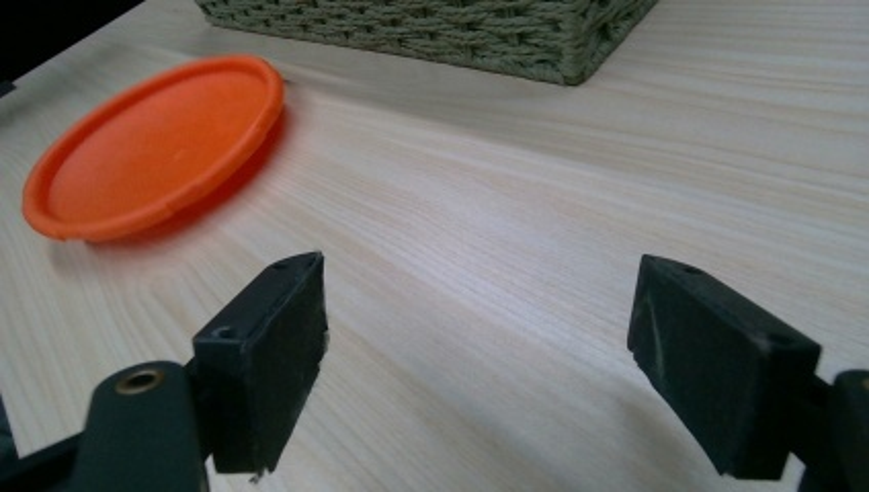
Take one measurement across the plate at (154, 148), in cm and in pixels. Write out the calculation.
Physical span ≈ 14.4 cm
Edge pixels: (26, 220), (283, 92)
Apparent span = √((283 − 26)² + (220 − 92)²) = 287 px
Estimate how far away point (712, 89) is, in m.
0.172
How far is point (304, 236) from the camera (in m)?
0.191
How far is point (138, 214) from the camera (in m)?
0.205
